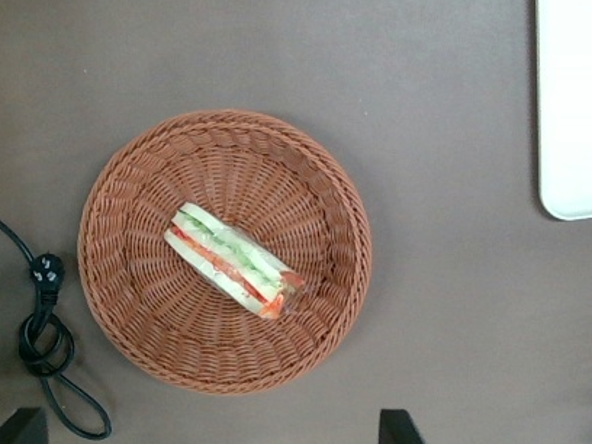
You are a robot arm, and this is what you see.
Only counting the approach direction, the sandwich at x=232, y=261 is forward of the fingertip plane by 0.35 m.
